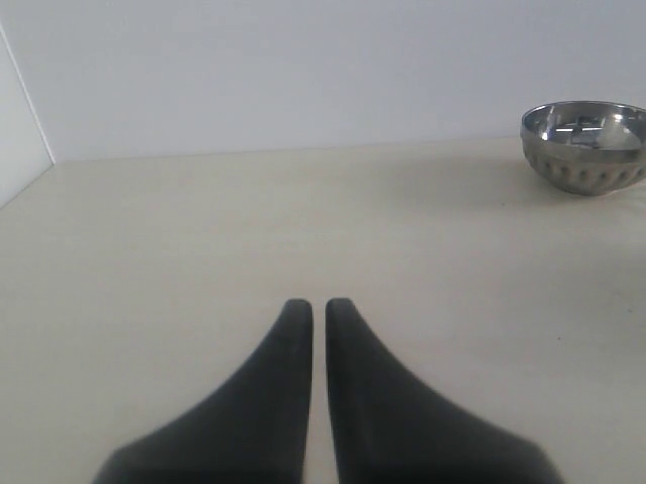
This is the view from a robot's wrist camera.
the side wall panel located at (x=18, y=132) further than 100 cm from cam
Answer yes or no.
no
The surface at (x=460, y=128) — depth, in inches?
25.7 in
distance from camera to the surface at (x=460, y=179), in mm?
569 mm
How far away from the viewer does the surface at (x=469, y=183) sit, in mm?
560 mm
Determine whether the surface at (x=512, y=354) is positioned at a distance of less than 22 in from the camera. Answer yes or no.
yes
